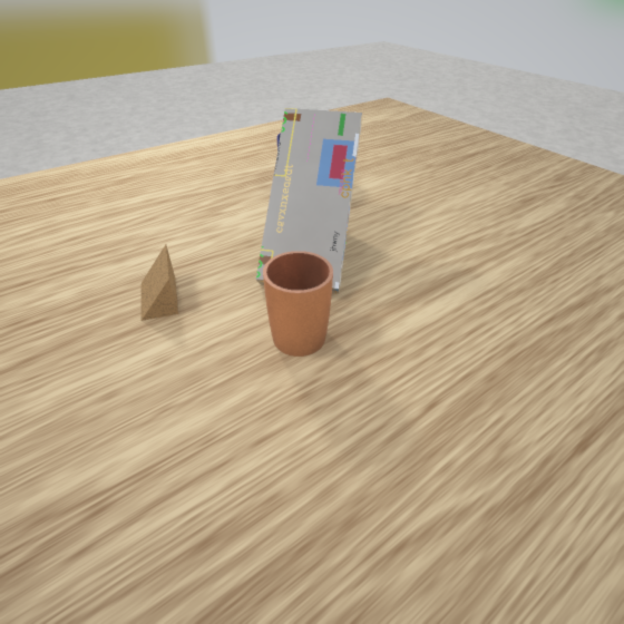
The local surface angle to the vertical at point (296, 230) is 53 deg.
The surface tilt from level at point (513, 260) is 0 deg.
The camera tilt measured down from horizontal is 42 deg.
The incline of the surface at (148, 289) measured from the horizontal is 51 deg.
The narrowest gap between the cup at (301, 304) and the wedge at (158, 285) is 11cm.
